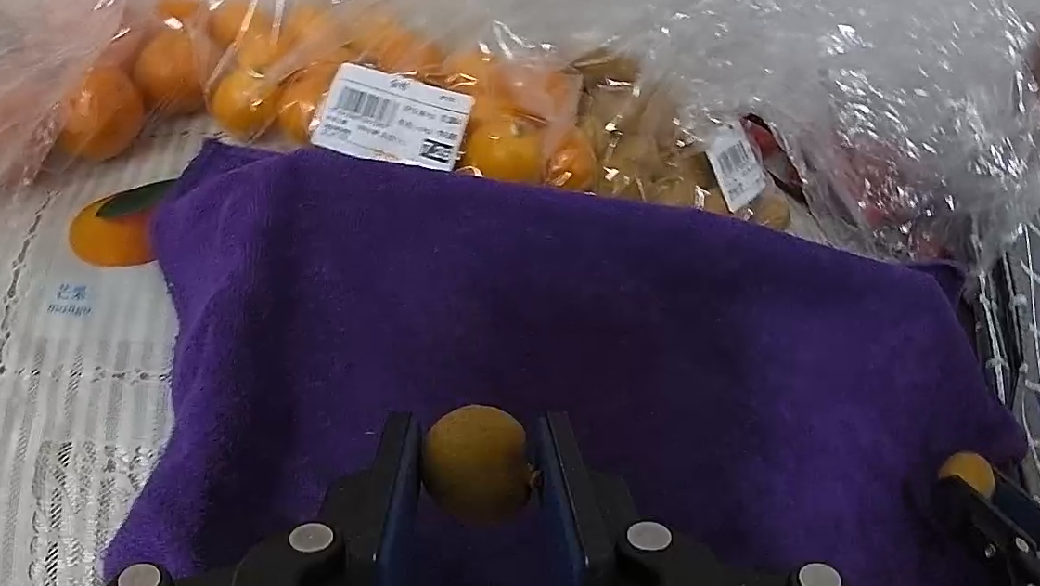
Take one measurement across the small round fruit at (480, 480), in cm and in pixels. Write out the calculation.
Actual span ≈ 2.5 cm
Endpoints: (463, 407), (491, 522)
Span in pixels = sqrt((491 - 463)^2 + (522 - 407)^2) = 118 px
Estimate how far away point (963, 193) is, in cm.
24.1
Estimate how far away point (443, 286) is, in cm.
18.4
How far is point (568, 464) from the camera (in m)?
0.097
